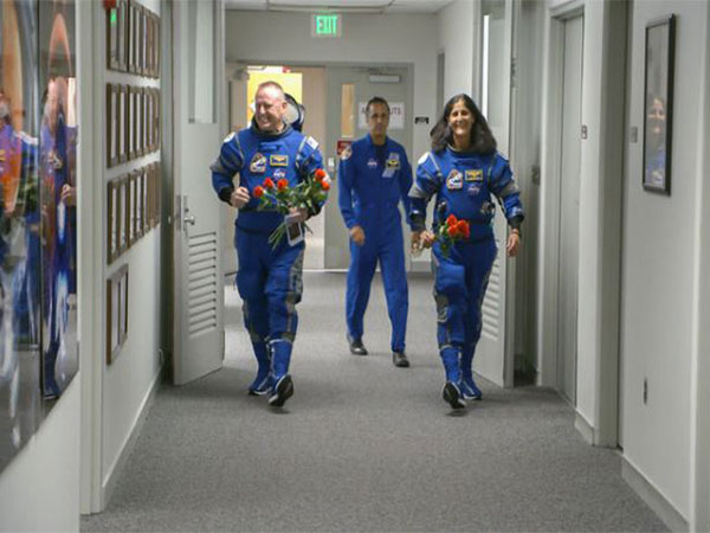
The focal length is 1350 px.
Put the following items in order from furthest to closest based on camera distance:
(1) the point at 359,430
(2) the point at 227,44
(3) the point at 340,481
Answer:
(2) the point at 227,44 > (1) the point at 359,430 > (3) the point at 340,481

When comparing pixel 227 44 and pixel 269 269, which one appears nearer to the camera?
pixel 269 269

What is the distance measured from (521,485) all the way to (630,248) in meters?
1.09

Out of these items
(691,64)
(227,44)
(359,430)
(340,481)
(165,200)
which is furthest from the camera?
(227,44)

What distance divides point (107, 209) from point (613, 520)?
88.5 inches

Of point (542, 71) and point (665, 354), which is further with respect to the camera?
point (542, 71)

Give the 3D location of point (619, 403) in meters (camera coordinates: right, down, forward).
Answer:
(1.22, 0.63, 6.23)

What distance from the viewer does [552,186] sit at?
7.59 metres

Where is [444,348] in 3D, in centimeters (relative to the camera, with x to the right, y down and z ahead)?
(47, 43, 711)

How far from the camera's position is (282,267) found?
23.2 feet

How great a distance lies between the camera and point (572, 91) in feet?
24.5

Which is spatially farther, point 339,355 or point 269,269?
point 339,355

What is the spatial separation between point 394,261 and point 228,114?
5605 millimetres

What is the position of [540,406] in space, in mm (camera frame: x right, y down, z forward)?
(995, 753, 7230)

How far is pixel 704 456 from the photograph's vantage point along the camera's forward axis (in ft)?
15.1

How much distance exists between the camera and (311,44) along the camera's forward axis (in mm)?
13758

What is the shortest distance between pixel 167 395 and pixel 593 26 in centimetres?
303

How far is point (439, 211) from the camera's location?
23.1 feet

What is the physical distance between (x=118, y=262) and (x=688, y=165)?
236cm

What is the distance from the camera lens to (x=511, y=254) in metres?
6.97

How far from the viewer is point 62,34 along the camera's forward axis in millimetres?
3547

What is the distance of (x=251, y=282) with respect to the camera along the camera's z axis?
23.5ft

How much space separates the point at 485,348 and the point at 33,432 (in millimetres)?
5114
